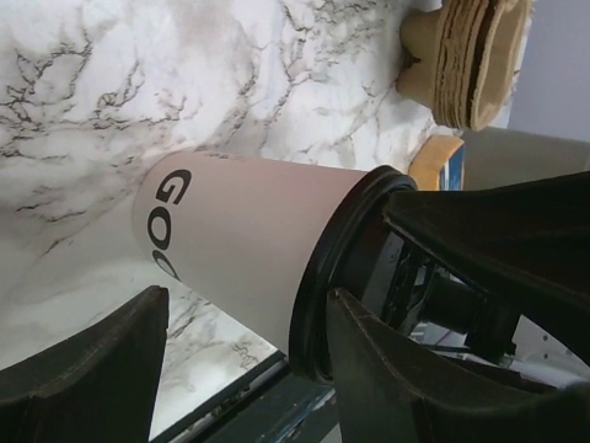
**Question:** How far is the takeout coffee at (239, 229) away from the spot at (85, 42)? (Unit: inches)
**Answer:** Straight line: 3.8 in.

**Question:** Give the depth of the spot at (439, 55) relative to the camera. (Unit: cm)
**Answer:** 36.6 cm or so.

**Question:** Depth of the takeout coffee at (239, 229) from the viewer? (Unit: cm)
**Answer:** Estimated at 18.3 cm.

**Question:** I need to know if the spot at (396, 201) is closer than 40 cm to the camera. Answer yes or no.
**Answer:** yes

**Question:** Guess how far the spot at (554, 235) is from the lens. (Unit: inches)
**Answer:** It's 5.3 in away.

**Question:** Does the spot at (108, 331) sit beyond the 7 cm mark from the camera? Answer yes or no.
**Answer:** yes

